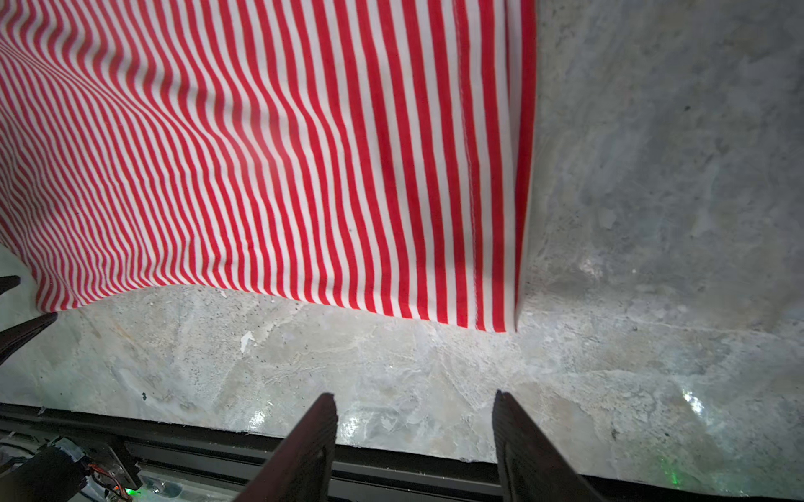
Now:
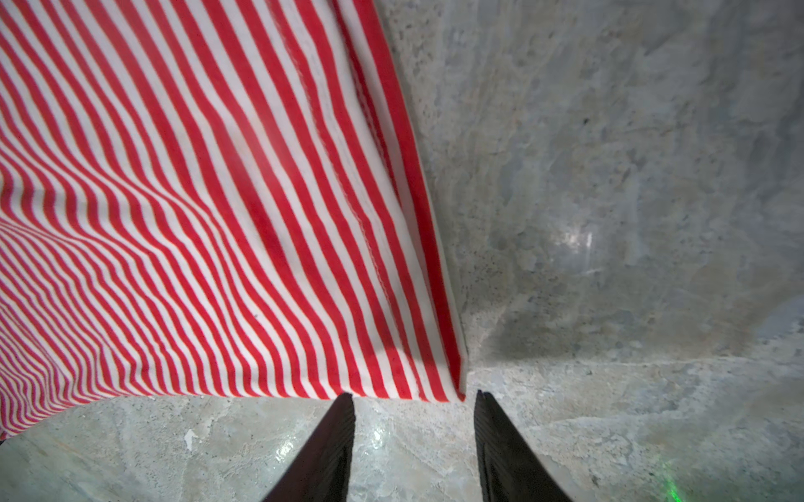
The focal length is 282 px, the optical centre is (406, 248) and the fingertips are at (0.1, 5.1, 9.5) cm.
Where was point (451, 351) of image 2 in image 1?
[517, 290]
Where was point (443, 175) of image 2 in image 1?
[556, 133]
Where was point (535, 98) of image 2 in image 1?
[650, 83]
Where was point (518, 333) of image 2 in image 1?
[581, 282]
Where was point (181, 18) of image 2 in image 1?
out of view
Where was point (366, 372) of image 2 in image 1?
[434, 296]
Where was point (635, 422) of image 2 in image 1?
[664, 381]
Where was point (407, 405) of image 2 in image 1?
[462, 335]
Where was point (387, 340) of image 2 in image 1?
[460, 271]
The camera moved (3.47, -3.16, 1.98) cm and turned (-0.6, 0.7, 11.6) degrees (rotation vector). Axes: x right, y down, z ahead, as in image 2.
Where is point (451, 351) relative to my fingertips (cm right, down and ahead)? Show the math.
Same point in image 1: (517, 290)
Lens distortion: small
With the camera's turn undone = (517, 290) rotated by (0.6, -0.7, -11.6) degrees = (519, 264)
Shift in y = 264 − 351 = -87 px
Pixels from centre = 264 − 248 = 16 px
Depth = (focal length × move down − pixels from centre × move ahead) / shift = (282 × (-3.16) − 16 × 1.98) / (-87) = (-891.12 − 31.68) / (-87) = -922.8 / (-87) = 10.6 cm
Right of the camera ≈ 1.7 cm
Down from the camera ≈ 3.6 cm
From the fingertips = (right, down, depth) − fingertips = (1.7, 3.6, 10.6) − (0.1, 5.1, 9.5) = (1.6, -1.5, 1.1) cm
Would closing now pinch that exact spot? no
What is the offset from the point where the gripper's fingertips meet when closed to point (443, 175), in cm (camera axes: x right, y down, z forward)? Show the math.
Same point in image 1: (556, 133)
Lens distortion: small
With the camera's turn undone = (556, 133) rotated by (0.6, -0.7, -11.6) degrees = (526, 103)
Shift in x = 526 − 443 = 83 px
Pixels from centre = 526 − 406 = 120 px
Depth = (focal length × move right − pixels from centre × move ahead) / shift = (282 × 3.47 − 120 × 1.98) / 83 = (978.54 − 237.6) / 83 = 740.94 / 83 = 8.9 cm
Right of the camera = (x − centre x) × depth / focal length = (443 − 406) × 8.9 / 282 = 1.2 cm
Down from the camera = (y − centre y) × depth / focal length = (175 − 248) × 8.9 / 282 = -2.3 cm
From the fingertips = (right, down, depth) − fingertips = (1.2, -2.3, 8.9) − (0.1, 5.1, 9.5) = (1.1, -7.4, -0.6) cm
Would closing now pinch that exact spot? no
